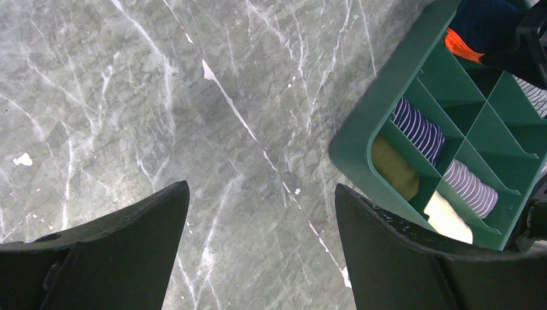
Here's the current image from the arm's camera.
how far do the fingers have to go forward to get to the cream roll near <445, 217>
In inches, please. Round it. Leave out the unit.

3

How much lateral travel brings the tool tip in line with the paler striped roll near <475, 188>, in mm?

right by 261

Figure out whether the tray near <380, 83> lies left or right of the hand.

right

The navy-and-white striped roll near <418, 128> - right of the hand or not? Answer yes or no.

yes

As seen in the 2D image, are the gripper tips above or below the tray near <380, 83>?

below

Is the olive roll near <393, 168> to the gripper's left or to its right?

right

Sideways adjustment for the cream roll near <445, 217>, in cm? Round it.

right by 21

